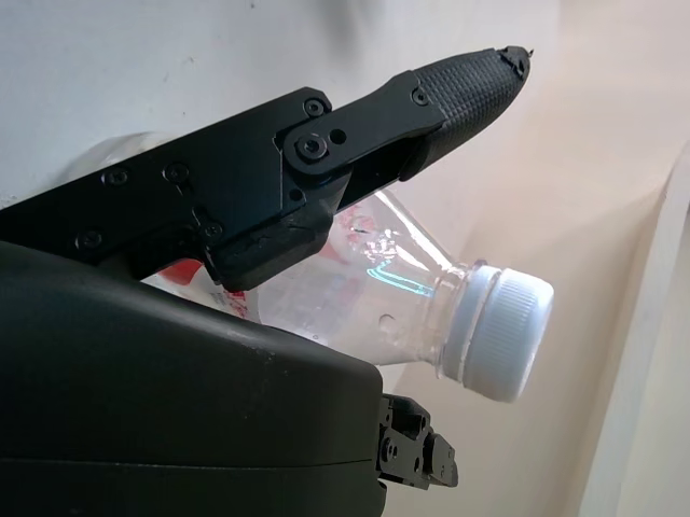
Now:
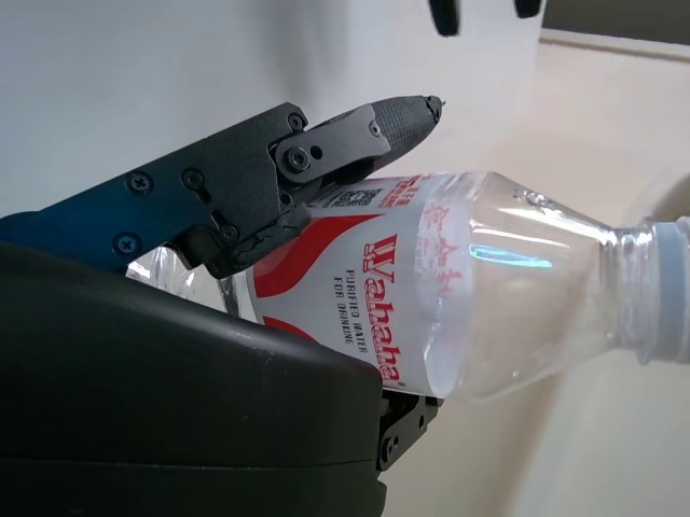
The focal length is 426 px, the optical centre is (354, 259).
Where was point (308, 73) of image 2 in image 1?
[350, 35]
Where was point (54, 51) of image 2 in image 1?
[117, 24]
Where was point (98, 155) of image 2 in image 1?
[166, 131]
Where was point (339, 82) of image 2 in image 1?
[379, 43]
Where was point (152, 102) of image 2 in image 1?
[209, 73]
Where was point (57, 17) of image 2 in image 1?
out of view
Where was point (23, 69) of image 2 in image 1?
[92, 45]
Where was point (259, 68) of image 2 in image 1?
[303, 32]
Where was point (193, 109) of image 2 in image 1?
[247, 78]
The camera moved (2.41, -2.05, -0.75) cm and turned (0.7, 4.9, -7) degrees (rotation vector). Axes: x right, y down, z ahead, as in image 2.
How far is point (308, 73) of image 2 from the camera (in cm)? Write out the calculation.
In image 1: (350, 35)
Lens distortion: small
Corrected for the turn = (350, 35) rotated by (-0.7, -4.9, 7) degrees = (341, 40)
Disparity in x = 341 - 308 = 33 px
Pixels from centre = 341 - 354 = -13 px
Depth = (focal length * move right - pixels from centre * move ahead) / disparity = (426 * 2.41 - (-13) * (-0.75)) / 33 = (1026.66 - 9.75) / 33 = 1016.91 / 33 = 30.8 cm
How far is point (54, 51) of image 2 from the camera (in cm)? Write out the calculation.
In image 1: (117, 24)
Lens distortion: small
Corrected for the turn = (117, 24) rotated by (-0.7, -4.9, 7) degrees = (101, -11)
Disparity in y = -11 - 51 = -62 px
Pixels from centre = -11 - 259 = -270 px
Depth = (focal length * move down - pixels from centre * move ahead) / disparity = (426 * (-2.05) - (-270) * (-0.75)) / (-62) = (-873.3 - 202.5) / (-62) = -1075.8 / (-62) = 17.4 cm
